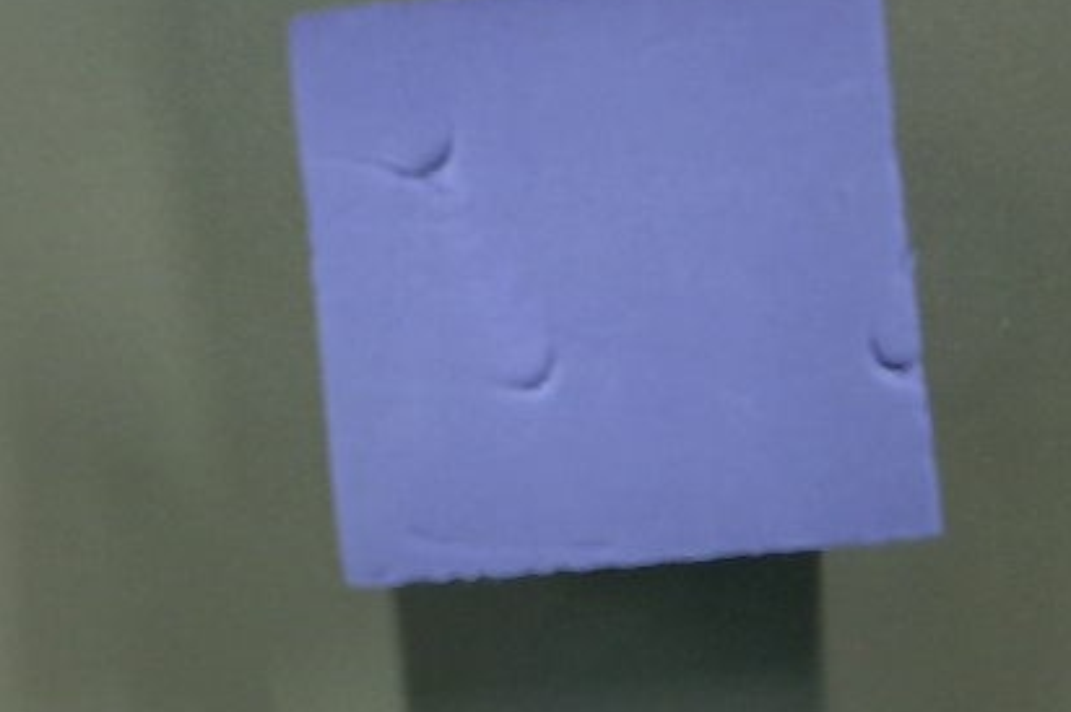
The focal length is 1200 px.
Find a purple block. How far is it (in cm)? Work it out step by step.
Pixel: (614, 255)
Edge pixels: (317, 304), (909, 242)
Apparent size = √((909 - 317)² + (304 - 242)²) = 595 px
Physical size ≈ 6.0 cm
Distance from the camera = focal length × physical size / apparent size = 1200 × 6.0 / 595 = 12.1 cm
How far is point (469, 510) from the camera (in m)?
0.122
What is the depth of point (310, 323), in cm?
18.6
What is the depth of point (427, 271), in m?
0.123
